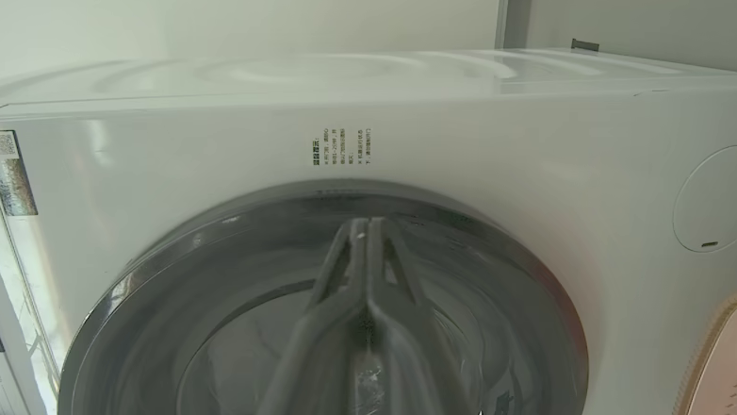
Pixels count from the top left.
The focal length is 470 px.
For this image, determine the depth of the point at (583, 336). Give it in centimetres. A rough figure will do. Digits only.
46
Along the viewing direction, how far away is the point at (204, 245) (centimetres)? A rough figure will do. Digits only.
37
I want to know how far the point at (355, 186) is from the camera. Give it in centimetres. A rough figure will do. Digits only.
37
What is the depth value of the point at (152, 197) (centimetres)? A rough figure will do. Digits only.
38
Let me know the depth of the point at (361, 163). Give it in centimetres. A rough figure will do. Digits only.
39
what's the real distance the point at (152, 197) to the point at (445, 93)
Give it in centimetres. A rough figure will do. Digits only.
26
Distance from the point at (355, 186) to the point at (454, 234) (centimetres)? A rough figure will do. Digits only.
9
please estimate depth for the point at (445, 93)
Give it in centimetres. A rough figure will do. Digits only.
40
